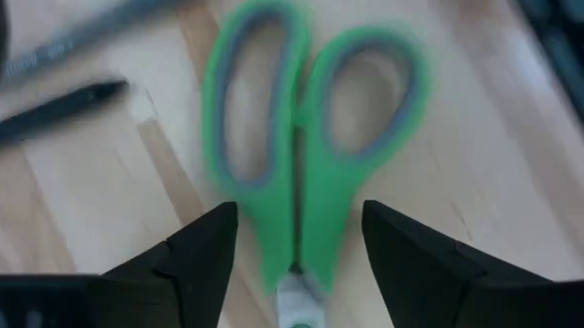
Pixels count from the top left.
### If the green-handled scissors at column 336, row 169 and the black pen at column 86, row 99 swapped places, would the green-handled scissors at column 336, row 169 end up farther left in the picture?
yes

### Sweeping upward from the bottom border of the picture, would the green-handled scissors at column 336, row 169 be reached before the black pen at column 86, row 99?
yes

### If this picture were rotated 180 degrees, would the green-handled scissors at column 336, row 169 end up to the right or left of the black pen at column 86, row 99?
left

